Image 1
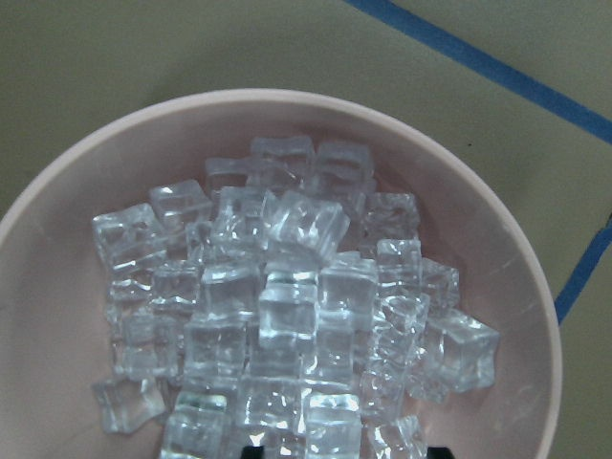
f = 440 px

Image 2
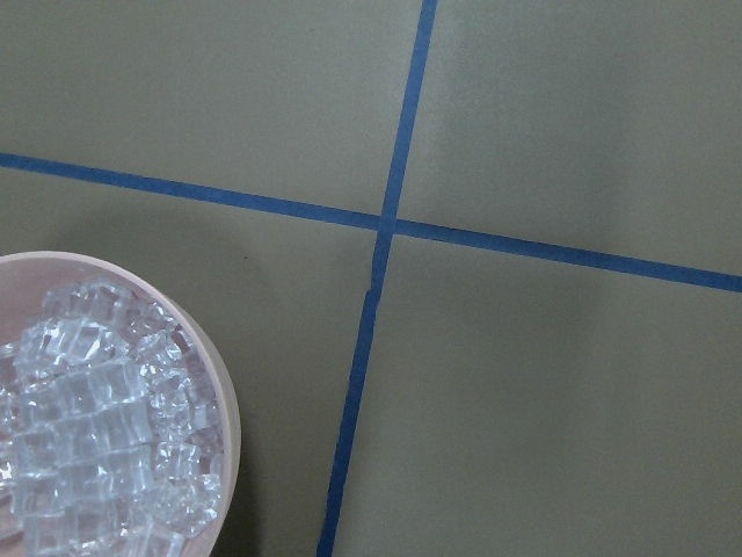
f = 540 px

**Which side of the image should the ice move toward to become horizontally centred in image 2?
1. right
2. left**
1.

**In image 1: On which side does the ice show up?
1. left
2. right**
1.

